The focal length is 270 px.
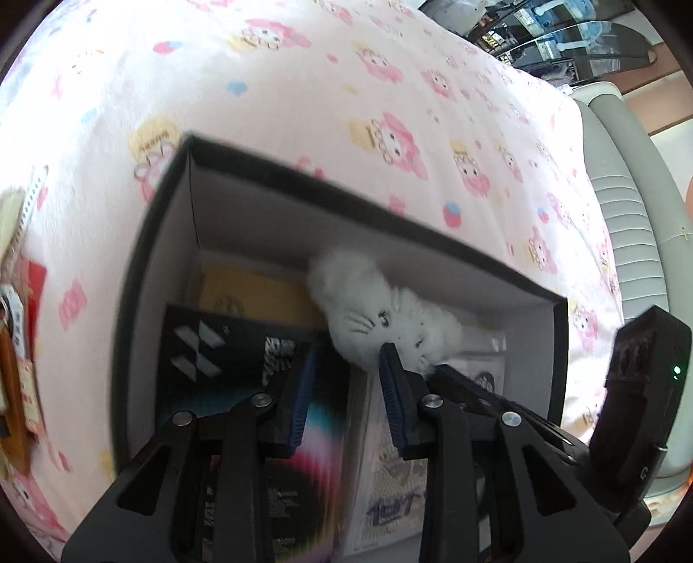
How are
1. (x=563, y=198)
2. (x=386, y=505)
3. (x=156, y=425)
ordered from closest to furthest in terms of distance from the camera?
(x=156, y=425), (x=386, y=505), (x=563, y=198)

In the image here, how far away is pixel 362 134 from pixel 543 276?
360mm

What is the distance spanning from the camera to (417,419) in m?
0.075

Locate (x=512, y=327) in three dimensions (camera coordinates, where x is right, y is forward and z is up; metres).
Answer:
(0.177, 0.238, -0.046)

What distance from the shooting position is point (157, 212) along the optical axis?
62 mm

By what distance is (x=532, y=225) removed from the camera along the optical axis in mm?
378

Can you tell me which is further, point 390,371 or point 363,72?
point 363,72

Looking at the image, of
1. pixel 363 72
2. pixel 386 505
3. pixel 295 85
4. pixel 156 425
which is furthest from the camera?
pixel 363 72

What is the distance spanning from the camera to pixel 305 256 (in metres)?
0.147

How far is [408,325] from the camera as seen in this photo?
13.7 centimetres

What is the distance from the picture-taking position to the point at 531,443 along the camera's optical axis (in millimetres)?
54

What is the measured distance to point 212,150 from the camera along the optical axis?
2.83 inches

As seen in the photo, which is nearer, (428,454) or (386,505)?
(428,454)

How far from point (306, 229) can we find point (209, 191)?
46 millimetres

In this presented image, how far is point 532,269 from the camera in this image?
0.344 m

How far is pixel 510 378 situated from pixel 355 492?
0.191m

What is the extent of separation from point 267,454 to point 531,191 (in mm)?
573

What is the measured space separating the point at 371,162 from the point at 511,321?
0.216m

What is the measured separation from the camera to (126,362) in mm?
53

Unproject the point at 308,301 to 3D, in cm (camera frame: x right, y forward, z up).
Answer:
(-2.2, 16.2, -1.1)

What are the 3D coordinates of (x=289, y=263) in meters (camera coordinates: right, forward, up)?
(-0.032, 0.157, 0.012)

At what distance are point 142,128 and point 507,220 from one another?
18.03 inches

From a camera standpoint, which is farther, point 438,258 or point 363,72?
point 363,72
